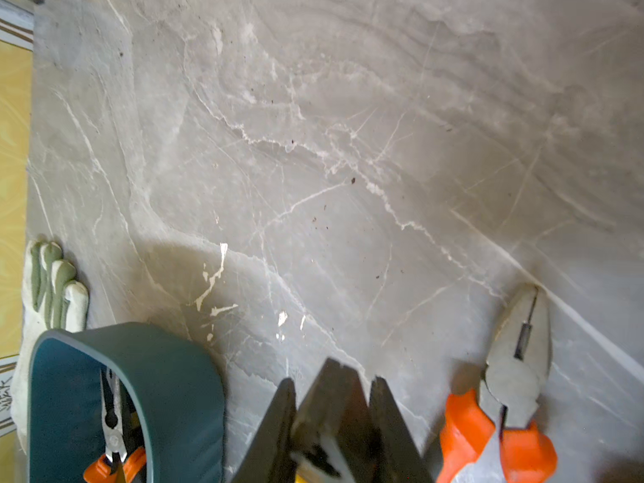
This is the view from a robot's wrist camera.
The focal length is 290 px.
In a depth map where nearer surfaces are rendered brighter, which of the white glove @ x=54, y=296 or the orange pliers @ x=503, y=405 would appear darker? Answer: The white glove.
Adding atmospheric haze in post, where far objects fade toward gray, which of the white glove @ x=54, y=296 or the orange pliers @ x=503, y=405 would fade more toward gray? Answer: The white glove.
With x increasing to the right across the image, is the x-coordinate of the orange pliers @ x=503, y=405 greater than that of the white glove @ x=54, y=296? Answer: Yes.
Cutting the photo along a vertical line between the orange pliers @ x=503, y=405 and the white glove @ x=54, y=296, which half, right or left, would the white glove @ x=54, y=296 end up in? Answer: Left.
